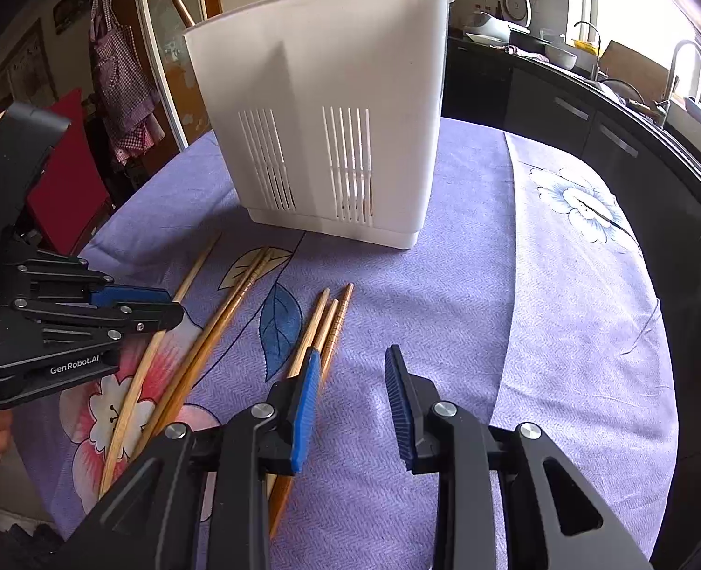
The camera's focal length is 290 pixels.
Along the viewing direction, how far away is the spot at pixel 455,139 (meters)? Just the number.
0.293
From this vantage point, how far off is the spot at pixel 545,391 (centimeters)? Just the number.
12.3
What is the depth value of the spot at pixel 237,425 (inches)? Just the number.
2.7
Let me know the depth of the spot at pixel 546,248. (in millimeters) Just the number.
184
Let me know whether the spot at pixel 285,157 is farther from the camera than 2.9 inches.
Yes
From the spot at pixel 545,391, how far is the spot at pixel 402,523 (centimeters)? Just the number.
10.1
